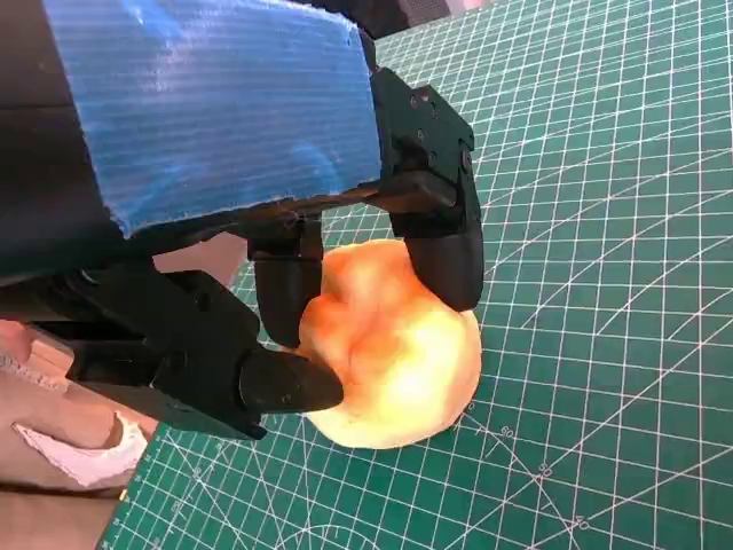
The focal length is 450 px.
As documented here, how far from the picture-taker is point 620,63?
0.208 meters

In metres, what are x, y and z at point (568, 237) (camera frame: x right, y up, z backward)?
(0.078, 0.015, -0.173)

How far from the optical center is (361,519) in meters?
0.153

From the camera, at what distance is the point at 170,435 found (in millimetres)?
220

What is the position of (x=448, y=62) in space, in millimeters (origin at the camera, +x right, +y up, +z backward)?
(52, 135, -280)

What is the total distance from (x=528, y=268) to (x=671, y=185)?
59 millimetres

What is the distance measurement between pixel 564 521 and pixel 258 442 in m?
0.122

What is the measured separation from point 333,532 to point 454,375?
7.3 centimetres

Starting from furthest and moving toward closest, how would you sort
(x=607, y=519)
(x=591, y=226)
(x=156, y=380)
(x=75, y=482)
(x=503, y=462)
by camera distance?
(x=75, y=482) > (x=591, y=226) > (x=503, y=462) > (x=607, y=519) > (x=156, y=380)

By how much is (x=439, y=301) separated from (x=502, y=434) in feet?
0.162

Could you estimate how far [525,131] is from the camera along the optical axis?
0.215 m

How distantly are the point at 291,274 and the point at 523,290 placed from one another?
0.291 ft

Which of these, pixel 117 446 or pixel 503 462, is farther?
pixel 117 446

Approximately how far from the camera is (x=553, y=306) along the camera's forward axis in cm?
16.1

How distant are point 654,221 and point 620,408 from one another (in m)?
0.070

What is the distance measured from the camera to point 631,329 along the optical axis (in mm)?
144

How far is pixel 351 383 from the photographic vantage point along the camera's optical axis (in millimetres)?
134

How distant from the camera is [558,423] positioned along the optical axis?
0.458 feet

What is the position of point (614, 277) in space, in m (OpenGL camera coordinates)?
(0.087, 0.000, -0.155)

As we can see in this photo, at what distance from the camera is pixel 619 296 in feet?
0.496

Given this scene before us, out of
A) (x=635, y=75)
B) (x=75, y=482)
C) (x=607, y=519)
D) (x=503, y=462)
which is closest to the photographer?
(x=607, y=519)

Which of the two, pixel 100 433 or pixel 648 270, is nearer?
pixel 648 270

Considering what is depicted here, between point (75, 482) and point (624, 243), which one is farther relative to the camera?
point (75, 482)
